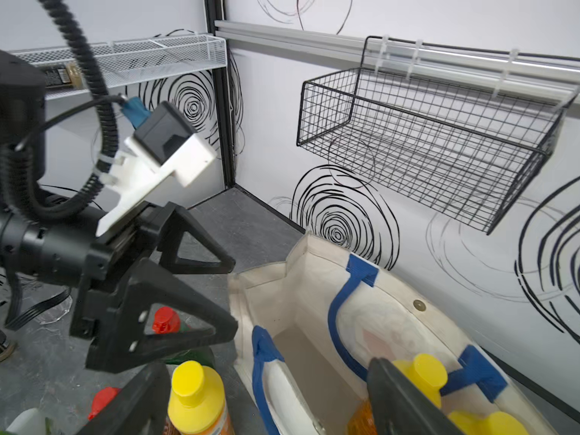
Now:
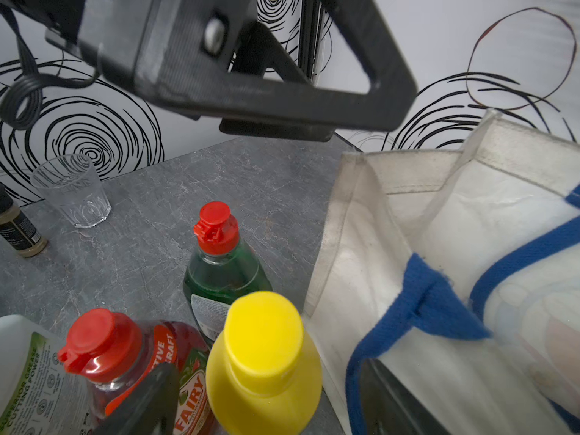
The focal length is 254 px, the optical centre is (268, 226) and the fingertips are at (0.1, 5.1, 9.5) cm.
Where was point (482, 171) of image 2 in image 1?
[313, 257]
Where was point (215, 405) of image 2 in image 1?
[174, 418]
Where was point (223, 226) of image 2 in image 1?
[169, 321]
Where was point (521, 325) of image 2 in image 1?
[355, 335]
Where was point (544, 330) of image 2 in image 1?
[363, 336]
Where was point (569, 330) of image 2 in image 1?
[370, 334]
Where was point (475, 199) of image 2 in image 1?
[314, 270]
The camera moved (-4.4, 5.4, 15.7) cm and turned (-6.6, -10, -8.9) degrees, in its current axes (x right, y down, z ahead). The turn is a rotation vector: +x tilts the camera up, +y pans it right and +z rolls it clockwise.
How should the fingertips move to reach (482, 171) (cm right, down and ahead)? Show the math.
In image 1: (313, 257)
Lens distortion: small
Without the rotation = (313, 257) rotated by (6.6, 10, 8.9) degrees = (357, 239)
Parallax in x = 357 - 482 = -125 px
Pixels from centre = 357 - 268 = 89 px
Depth = (focal length * move right - pixels from centre * move ahead) / parallax = (254 * (-4.4) - 89 * 15.7) / (-125) = (-1117.6 - 1397.3) / (-125) = -2514.9 / (-125) = 20.1 cm
Right of the camera: about 17.0 cm
Down from the camera: about -4.1 cm
Offset = (right, down, depth) - fingertips = (17.0, -4.1, 20.1) - (0.1, 5.1, 9.5) = (16.9, -9.2, 10.6) cm
Between the fingers? no
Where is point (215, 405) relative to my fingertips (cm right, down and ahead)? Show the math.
In image 1: (174, 418)
Lens distortion: small, but non-square pixels can throw off triangulation
Depth: about 10.8 cm
Right of the camera: about -2.2 cm
Down from the camera: about 7.1 cm
Offset = (right, down, depth) - fingertips = (-2.2, 7.1, 10.8) - (0.1, 5.1, 9.5) = (-2.3, 2.0, 1.3) cm
Between the fingers? no
